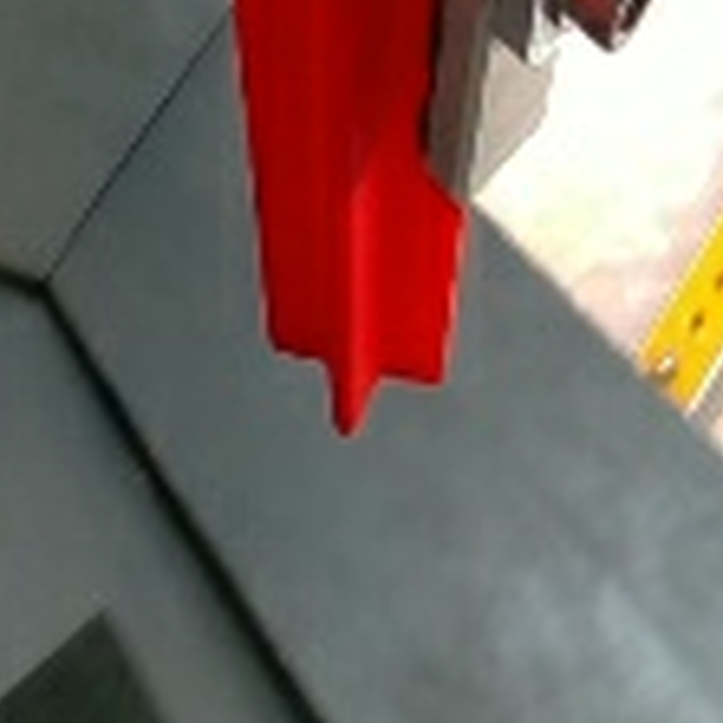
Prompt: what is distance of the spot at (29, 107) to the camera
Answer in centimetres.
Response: 47.2 centimeters

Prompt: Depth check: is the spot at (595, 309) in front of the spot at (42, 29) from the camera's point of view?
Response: no

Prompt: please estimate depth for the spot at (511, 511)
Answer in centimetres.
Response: 42.7 centimeters

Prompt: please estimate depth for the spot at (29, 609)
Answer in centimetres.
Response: 31.8 centimeters

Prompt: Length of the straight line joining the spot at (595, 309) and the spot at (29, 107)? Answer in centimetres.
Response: 31.4 centimeters

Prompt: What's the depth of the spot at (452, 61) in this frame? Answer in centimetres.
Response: 11.6 centimeters

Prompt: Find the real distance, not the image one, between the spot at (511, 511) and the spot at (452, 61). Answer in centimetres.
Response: 32.3 centimeters

